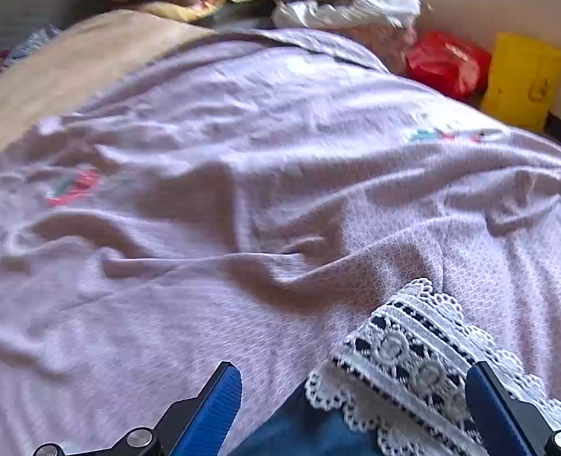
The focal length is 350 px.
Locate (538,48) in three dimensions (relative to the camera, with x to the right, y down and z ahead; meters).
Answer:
(0.845, -0.684, 0.881)

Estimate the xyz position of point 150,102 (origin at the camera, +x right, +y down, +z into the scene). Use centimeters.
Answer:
(-14.7, -13.9, 35.5)

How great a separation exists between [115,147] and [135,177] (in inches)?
3.14

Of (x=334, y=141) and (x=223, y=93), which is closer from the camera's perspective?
(x=334, y=141)

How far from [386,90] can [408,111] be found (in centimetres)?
4.6

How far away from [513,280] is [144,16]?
3.694 ft

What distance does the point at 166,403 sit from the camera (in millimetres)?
156

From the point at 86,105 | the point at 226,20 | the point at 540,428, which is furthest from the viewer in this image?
the point at 226,20

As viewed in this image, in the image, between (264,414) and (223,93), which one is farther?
(223,93)

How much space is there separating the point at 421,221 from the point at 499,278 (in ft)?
0.193

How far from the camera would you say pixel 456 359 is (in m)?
0.115

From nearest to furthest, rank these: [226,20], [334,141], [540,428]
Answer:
[540,428] → [334,141] → [226,20]

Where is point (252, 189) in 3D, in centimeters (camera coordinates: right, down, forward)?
(-1.9, -2.5, 23.0)

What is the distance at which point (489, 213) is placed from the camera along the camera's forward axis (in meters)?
0.212

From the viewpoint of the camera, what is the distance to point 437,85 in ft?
3.822

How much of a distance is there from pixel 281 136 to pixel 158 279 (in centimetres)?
13.5

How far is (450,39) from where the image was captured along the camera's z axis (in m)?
1.176

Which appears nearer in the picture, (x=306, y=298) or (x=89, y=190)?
(x=306, y=298)

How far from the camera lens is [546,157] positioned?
23.2cm

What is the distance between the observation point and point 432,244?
184 millimetres

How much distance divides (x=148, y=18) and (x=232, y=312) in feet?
3.229

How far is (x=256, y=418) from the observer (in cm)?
14.5

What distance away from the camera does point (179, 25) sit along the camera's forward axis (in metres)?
0.710
